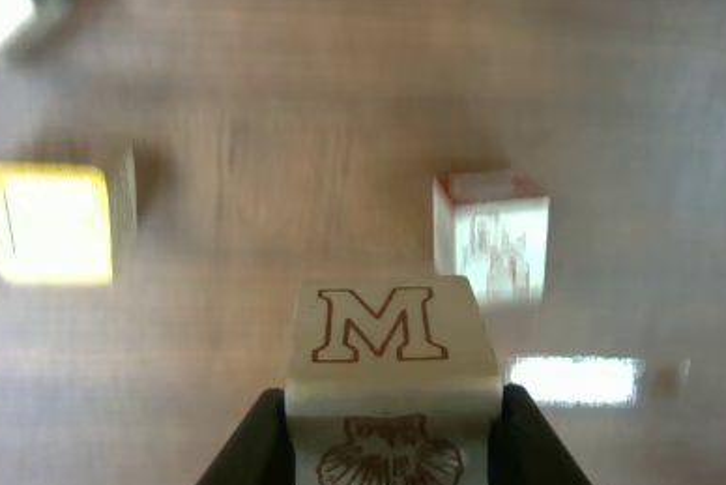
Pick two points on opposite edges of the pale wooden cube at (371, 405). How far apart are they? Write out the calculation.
Actual span ≈ 3.0 cm
Endpoints: (286, 409), (499, 400)
Span in the image = √((499 − 286)² + (409 − 400)²) = 213 px
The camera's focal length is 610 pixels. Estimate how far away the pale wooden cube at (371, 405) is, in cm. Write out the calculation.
Distance from the camera = focal length × actual span / span in the image = 610 × 3.0 / 213 = 8.6 cm
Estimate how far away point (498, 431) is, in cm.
8.2
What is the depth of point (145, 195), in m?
0.191
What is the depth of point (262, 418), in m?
0.081
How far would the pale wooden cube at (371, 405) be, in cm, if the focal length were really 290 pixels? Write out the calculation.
Distance from the camera = focal length × actual span / span in the image = 290 × 3.0 / 213 = 4.1 cm
